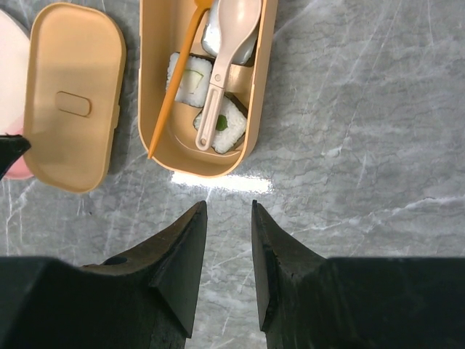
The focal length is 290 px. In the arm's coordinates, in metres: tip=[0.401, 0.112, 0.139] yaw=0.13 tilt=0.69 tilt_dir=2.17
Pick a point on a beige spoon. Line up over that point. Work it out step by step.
Beige spoon: at (237, 14)
Going straight down, the gripper lands at: (281, 158)
Error right in the picture ≈ -0.025 m
Error up in the picture ≈ 0.111 m
Picture right, in the arm's axes = (cos(yaw), sin(yaw)) = (cos(0.13), sin(0.13)) = (0.992, 0.130)
Picture up, in the arm's axes = (-sin(yaw), cos(yaw)) = (-0.130, 0.992)
Move = error right * picture right + error up * picture up = -0.025 * (0.992, 0.130) + 0.111 * (-0.130, 0.992) = (-0.039, 0.107) m
Target = tip + move = (0.401, 0.112) + (-0.039, 0.107) = (0.362, 0.219) m
Length of the move = sqrt((-0.039)^2 + 0.107^2) = 0.114 m
Lined up before the move (within 0.02 m)? 0.114 >= 0.02, so no
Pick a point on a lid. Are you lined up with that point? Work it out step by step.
Lid: at (78, 50)
Going straight down, the gripper lands at: (281, 158)
Error right in the picture ≈ -0.213 m
Error up in the picture ≈ 0.100 m
Picture right, in the arm's axes = (cos(yaw), sin(yaw)) = (cos(0.13), sin(0.13)) = (0.992, 0.130)
Picture up, in the arm's axes = (-sin(yaw), cos(yaw)) = (-0.130, 0.992)
Move = error right * picture right + error up * picture up = -0.213 * (0.992, 0.130) + 0.100 * (-0.130, 0.992) = (-0.224, 0.072) m
Target = tip + move = (0.401, 0.112) + (-0.224, 0.072) = (0.177, 0.184) m
Length of the move = sqrt((-0.224)^2 + 0.072^2) = 0.235 m
Lined up (within 0.02 m)? 0.235 >= 0.02, so no
